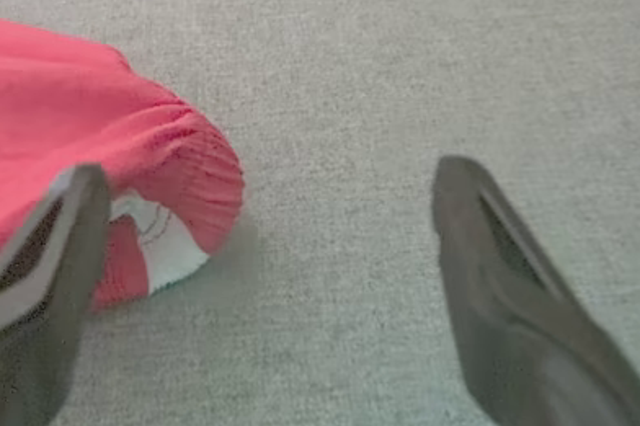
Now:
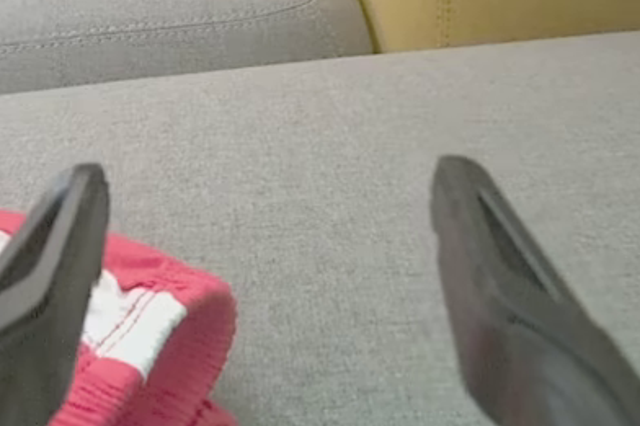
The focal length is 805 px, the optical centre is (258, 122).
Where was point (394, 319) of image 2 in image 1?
[470, 20]
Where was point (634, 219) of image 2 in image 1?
out of view
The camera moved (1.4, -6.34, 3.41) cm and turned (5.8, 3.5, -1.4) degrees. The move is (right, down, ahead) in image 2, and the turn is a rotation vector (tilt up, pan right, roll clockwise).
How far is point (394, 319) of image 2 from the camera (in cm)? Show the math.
Same point in image 1: (470, 20)
Lens distortion: small
With the camera's turn undone = (470, 20) rotated by (-5.8, -3.5, 1.4) degrees = (418, 107)
Disparity in y = 107 − 319 = -212 px
Pixels from centre = 107 − 122 = -15 px
Depth = (focal length × move down − pixels from centre × move ahead) ÷ disparity = (805 × (-6.34) − (-15) × 3.41) ÷ (-212) = (-5103.7 − (-51.15)) ÷ (-212) = -5052.55 ÷ (-212) = 23.8 cm
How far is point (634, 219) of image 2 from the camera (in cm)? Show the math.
Same point in image 1: out of view, so can't triangulate
Depth by eye ≈ 27.1 cm
